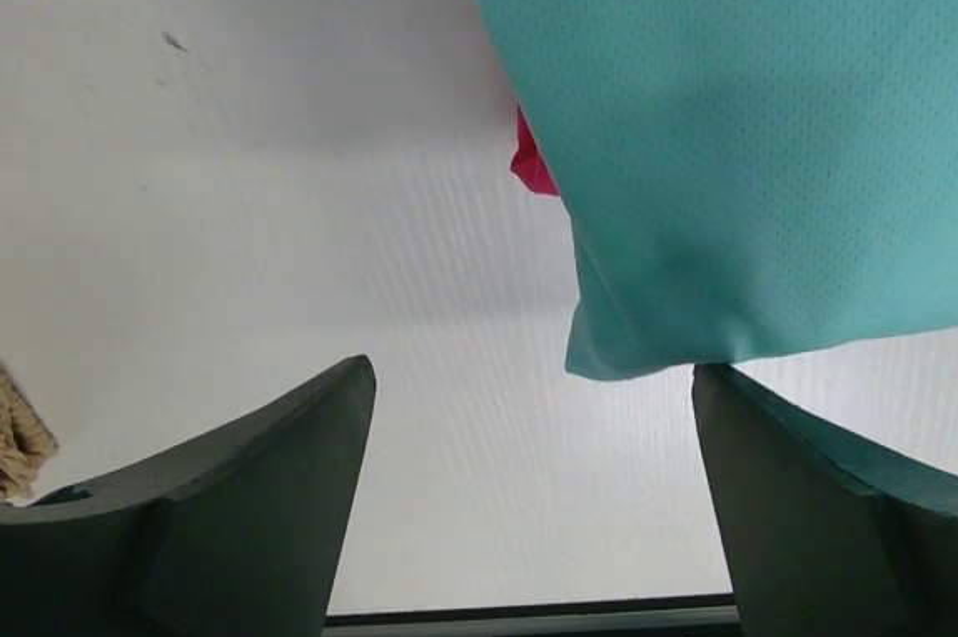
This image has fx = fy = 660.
how far is the cloth located at 791,94 away from the gripper tips
around 3.2 inches

